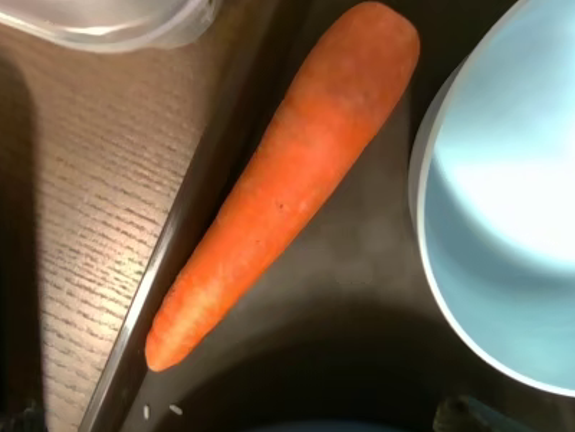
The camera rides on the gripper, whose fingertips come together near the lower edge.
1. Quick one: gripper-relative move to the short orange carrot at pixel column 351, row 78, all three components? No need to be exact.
Right 3 cm, up 6 cm, forward 7 cm
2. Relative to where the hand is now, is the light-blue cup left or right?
Right
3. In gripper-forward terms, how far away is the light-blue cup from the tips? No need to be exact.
About 9 cm
